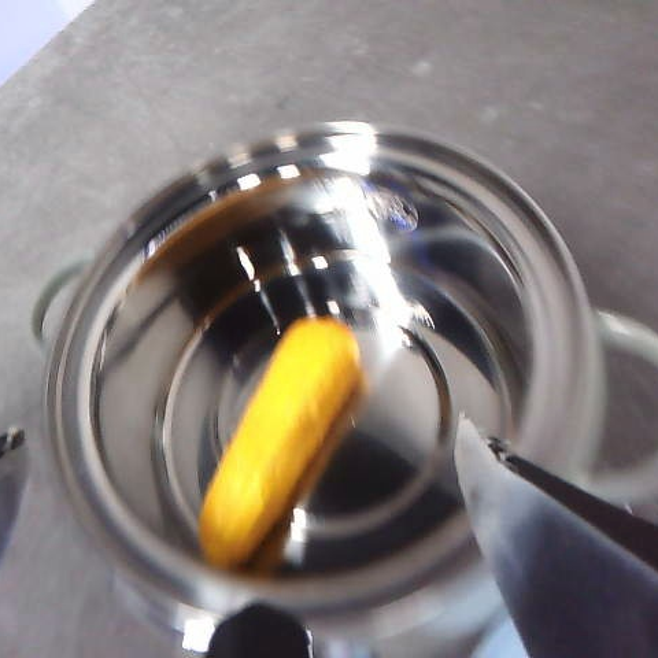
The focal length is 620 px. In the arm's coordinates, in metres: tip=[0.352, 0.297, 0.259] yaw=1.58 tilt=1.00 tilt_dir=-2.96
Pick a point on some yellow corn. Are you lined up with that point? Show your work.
Yellow corn: pixel (281, 439)
Going straight down, the gripper lands at: (326, 571)
Error right in the image: about -0.022 m
Error up in the image: about 0.070 m
Image right, in the arm's axes = (cos(yaw), sin(yaw)) = (cos(1.58), sin(1.58)) = (-0.009, 1.000)
Image up, in the arm's axes = (-sin(yaw), cos(yaw)) = (-1.000, -0.009)
Move = error right * image right + error up * image up = -0.022 * (-0.009, 1.000) + 0.070 * (-1.000, -0.009) = (-0.070, -0.023) m
New position = tip + move = (0.352, 0.297) + (-0.070, -0.023) = (0.282, 0.274) m
Length of the move = sqrt((-0.070)^2 + (-0.023)^2) = 0.074 m
Lined up (within 0.02 m)? 0.074 >= 0.02, so no
